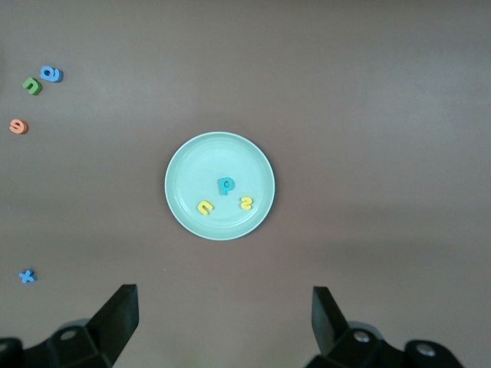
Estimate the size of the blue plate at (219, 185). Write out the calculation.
Real size ≈ 19.8 cm
Edges: (164, 185), (274, 185)
Size in pixels = 274 − 164 = 110 px
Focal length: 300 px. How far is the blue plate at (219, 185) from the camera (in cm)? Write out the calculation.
Depth = focal length × real size ÷ size in pixels = 300 × 19.8 ÷ 110 = 54.0 cm
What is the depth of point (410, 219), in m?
0.563
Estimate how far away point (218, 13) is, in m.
0.514
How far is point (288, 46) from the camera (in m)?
0.520
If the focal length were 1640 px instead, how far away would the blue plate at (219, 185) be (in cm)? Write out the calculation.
Depth = focal length × real size ÷ size in pixels = 1640 × 19.8 ÷ 110 = 295.2 cm
